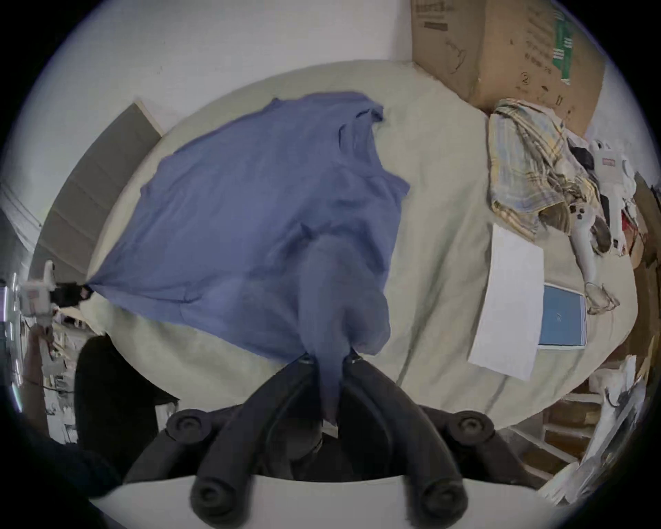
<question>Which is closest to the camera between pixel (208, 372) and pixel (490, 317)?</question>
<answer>pixel (490, 317)</answer>
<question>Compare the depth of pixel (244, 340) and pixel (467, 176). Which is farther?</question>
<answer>pixel (467, 176)</answer>
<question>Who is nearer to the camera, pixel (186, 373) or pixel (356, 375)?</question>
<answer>pixel (356, 375)</answer>
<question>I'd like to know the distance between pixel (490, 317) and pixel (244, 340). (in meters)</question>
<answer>0.240</answer>
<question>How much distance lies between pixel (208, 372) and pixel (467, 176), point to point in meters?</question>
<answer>0.402</answer>
